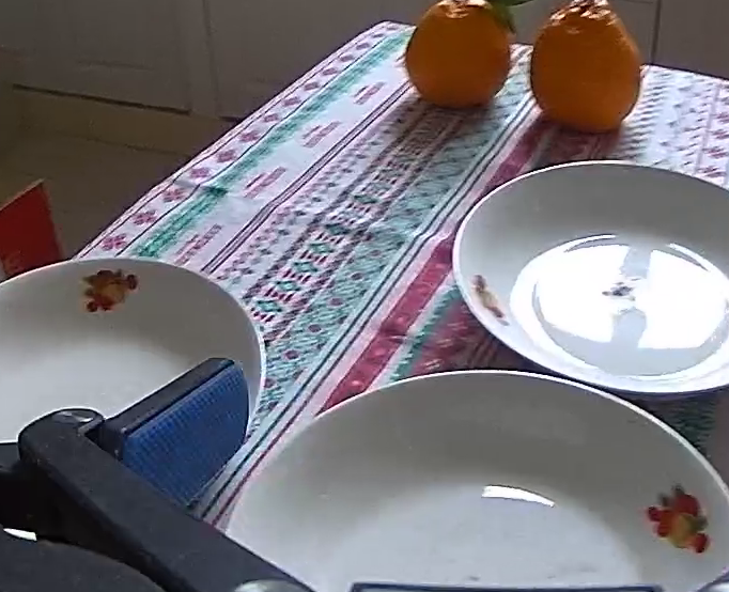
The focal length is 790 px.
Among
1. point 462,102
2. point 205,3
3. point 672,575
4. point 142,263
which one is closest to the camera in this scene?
point 672,575

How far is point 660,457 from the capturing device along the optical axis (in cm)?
28.5

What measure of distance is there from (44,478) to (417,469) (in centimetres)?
23.8

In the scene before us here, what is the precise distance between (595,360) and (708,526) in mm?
117

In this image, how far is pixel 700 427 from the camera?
0.328 m

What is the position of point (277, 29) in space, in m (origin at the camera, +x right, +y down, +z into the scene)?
(-0.168, -0.475, 1.385)

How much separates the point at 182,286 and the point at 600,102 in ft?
0.983

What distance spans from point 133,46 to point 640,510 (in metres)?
1.522

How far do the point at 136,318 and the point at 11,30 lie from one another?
1613mm

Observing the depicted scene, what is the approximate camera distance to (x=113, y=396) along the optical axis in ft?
1.205

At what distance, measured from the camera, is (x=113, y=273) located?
401mm

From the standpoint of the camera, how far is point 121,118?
5.500ft

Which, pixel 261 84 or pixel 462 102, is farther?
pixel 261 84

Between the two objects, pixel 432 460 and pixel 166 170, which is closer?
pixel 432 460

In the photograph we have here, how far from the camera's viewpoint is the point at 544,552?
0.929ft

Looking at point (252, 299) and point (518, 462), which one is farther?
point (252, 299)

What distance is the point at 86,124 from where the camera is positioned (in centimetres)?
173.6

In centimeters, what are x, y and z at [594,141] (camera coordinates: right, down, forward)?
(15.7, -10.5, 52.3)

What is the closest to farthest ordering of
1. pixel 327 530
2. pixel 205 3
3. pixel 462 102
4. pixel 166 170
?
1. pixel 327 530
2. pixel 462 102
3. pixel 205 3
4. pixel 166 170

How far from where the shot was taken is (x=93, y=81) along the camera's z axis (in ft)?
5.480

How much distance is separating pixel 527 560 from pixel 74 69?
1.680 meters

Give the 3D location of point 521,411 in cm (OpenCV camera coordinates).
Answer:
(6.2, 4.7, 31.5)

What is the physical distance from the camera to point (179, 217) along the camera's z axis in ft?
1.583
